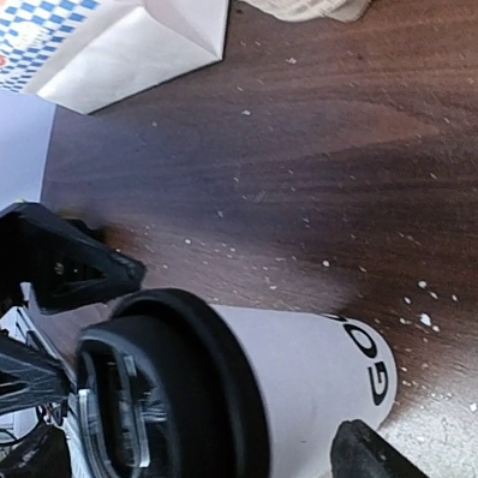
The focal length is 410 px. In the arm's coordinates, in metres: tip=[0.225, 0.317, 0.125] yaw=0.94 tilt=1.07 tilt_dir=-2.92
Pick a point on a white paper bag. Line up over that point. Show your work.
White paper bag: at (77, 25)
Going straight down, the gripper lands at: (201, 449)
Error right in the image ≈ -0.154 m
Error up in the image ≈ 0.240 m
Image right, in the arm's axes = (cos(yaw), sin(yaw)) = (cos(0.94), sin(0.94)) = (0.590, 0.808)
Image up, in the arm's axes = (-sin(yaw), cos(yaw)) = (-0.808, 0.590)
Move = error right × image right + error up × image up = -0.154 × (0.590, 0.808) + 0.240 × (-0.808, 0.590) = (-0.285, 0.017) m
New position = tip + move = (0.225, 0.317) + (-0.285, 0.017) = (-0.060, 0.334) m
Length of the move = √((-0.285)² + 0.017²) = 0.286 m
Already lined up (within 0.02 m)? 0.286 ≥ 0.02, so no
